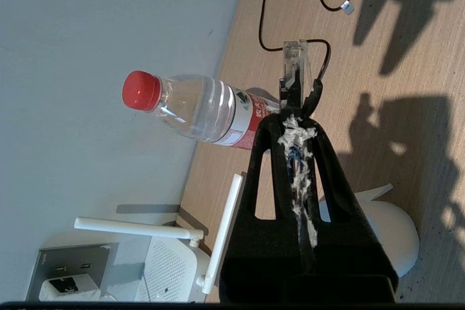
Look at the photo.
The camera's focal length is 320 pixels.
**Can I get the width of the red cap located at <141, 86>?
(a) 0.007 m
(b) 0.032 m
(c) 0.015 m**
b

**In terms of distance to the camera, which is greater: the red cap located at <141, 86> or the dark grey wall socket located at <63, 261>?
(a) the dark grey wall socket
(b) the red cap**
a

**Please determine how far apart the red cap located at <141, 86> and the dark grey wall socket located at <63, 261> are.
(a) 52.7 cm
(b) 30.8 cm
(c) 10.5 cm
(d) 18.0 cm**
b

